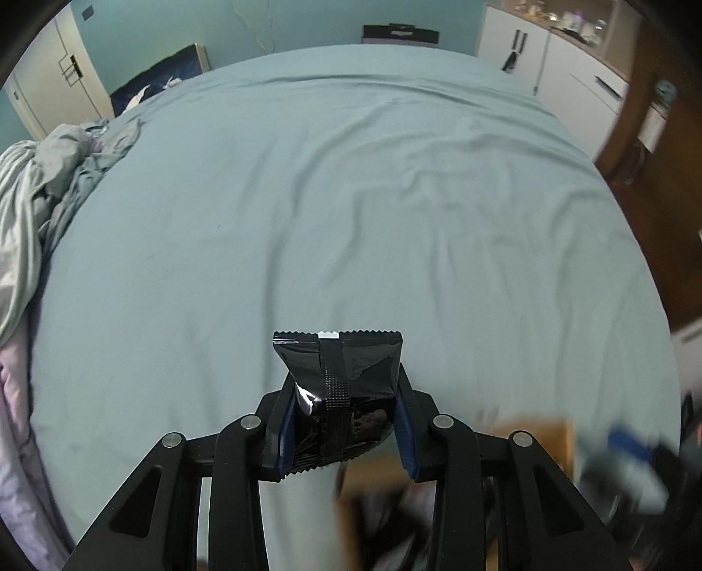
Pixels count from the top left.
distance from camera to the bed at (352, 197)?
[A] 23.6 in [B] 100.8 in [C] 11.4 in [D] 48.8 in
[C] 11.4 in
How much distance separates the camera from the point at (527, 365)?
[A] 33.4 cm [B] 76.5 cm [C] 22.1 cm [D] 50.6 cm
[C] 22.1 cm
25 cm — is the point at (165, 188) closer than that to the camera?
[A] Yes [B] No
[B] No
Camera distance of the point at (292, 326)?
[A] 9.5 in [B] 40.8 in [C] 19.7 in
[A] 9.5 in
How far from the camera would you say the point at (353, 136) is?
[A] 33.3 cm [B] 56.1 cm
[A] 33.3 cm
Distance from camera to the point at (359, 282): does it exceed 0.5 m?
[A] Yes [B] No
[B] No
